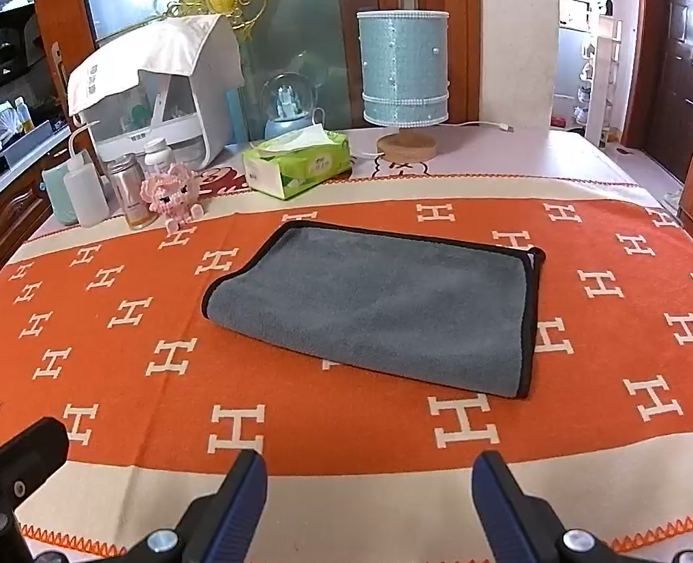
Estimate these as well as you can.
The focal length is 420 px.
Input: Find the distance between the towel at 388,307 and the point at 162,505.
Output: ~25.3cm
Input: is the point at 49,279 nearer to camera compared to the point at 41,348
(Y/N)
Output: N
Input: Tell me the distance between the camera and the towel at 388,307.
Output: ~37.3cm
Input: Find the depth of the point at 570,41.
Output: ~253.0cm
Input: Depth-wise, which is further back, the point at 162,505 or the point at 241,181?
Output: the point at 241,181
